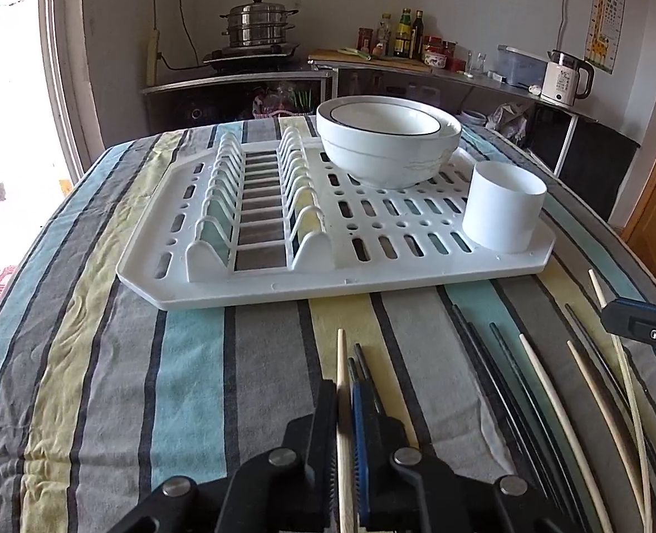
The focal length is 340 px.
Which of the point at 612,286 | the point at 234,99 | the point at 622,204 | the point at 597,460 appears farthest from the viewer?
the point at 622,204

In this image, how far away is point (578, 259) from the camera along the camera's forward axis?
29.6cm

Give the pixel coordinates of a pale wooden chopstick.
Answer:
[341, 363]

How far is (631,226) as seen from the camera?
1.525 m

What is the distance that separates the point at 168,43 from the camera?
1.138 meters

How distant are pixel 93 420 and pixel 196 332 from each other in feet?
0.308

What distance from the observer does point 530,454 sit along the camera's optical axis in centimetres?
14.9

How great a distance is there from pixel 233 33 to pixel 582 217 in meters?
1.330

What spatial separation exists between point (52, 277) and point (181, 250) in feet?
0.493

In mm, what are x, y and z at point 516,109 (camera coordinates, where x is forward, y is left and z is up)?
(1302, -858, 756)

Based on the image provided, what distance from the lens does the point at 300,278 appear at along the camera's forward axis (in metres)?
0.241

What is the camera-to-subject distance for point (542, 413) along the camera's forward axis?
0.549ft

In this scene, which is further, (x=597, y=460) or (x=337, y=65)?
(x=337, y=65)

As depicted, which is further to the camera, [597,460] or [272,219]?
[272,219]

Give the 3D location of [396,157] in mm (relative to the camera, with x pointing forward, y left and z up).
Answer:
(298, -61, 100)

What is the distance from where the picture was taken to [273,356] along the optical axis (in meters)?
0.204

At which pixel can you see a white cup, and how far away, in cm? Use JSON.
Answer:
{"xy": [505, 212], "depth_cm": 24.9}

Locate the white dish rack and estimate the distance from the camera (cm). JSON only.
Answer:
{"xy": [291, 287], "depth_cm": 23.0}

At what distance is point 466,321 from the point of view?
22.4 centimetres

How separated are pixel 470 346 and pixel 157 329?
0.705ft
